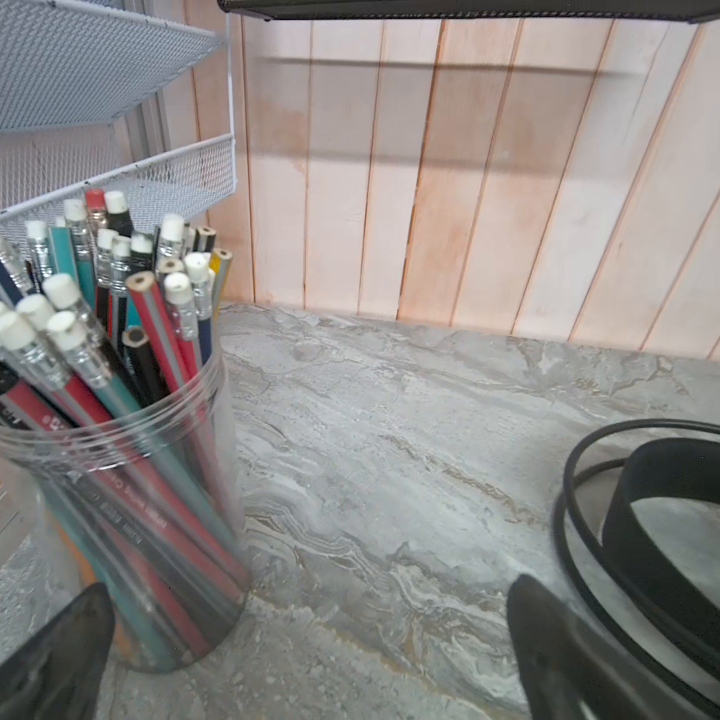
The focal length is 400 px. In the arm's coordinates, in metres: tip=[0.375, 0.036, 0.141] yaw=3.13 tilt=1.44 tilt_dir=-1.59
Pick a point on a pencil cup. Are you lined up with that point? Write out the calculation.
Pencil cup: pixel (126, 486)
Going straight down, the gripper lands: below the image
Offset right in the image ≈ -0.060 m
Offset up in the image ≈ 0.043 m
Image right, in the arm's axes = (cos(yaw), sin(yaw)) = (cos(3.13), sin(3.13)) = (-1.000, 0.012)
Image up, in the arm's axes = (-sin(yaw), cos(yaw)) = (-0.012, -1.000)
Move = offset right × image right + offset up × image up = -0.060 × (-1.000, 0.012) + 0.043 × (-0.012, -1.000) = (0.059, -0.044) m
New position = tip + move = (0.375, 0.036) + (0.059, -0.044) = (0.434, -0.008) m
Length of the move = √(0.059² + (-0.044)²) = 0.074 m
Lined up (within 0.02 m)? 0.074 ≥ 0.02, so no
